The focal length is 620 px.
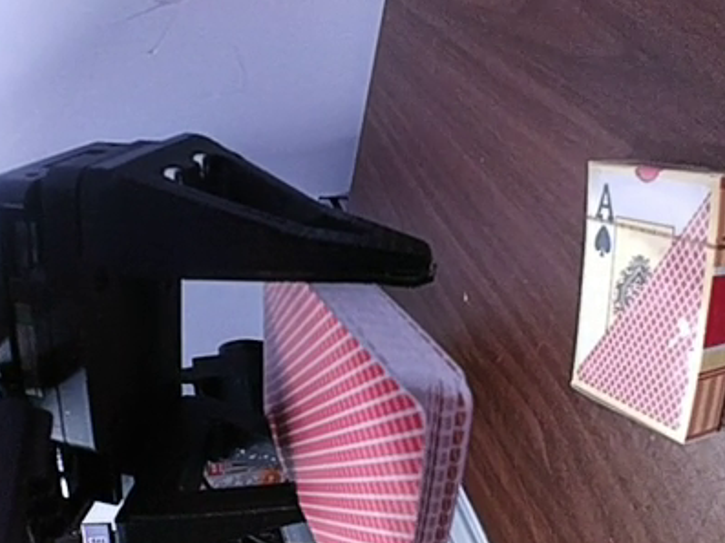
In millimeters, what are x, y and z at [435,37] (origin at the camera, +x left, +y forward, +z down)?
(-47, 374, -148)

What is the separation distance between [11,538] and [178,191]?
0.254ft

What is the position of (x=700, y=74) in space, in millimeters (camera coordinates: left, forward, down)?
(-121, 191, -70)

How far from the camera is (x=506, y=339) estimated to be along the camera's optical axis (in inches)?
12.83

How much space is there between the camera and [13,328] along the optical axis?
127mm

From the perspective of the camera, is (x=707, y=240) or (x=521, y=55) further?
(x=521, y=55)

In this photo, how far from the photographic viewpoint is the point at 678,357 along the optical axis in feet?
0.62

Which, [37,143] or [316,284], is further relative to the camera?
[37,143]

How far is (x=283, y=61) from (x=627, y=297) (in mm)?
385

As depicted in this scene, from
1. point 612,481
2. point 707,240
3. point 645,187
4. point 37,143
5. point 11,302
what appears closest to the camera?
point 11,302

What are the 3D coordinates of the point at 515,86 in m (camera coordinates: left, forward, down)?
(-0.079, 0.301, -0.094)

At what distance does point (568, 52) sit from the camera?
258mm

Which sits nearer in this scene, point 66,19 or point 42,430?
point 42,430

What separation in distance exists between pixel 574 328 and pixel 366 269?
16.8 centimetres

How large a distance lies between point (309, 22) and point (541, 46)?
0.27 metres

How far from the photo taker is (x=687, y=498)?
0.21m

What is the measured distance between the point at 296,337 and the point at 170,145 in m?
0.06

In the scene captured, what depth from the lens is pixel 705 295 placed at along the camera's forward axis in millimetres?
178

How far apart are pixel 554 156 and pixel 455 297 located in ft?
0.41

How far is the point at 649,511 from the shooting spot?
22.5 cm

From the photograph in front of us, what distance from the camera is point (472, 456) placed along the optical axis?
1.202 ft

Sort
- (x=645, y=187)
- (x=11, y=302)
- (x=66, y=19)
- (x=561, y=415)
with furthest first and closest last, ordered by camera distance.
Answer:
(x=66, y=19) → (x=561, y=415) → (x=645, y=187) → (x=11, y=302)

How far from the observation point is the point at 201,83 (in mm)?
503
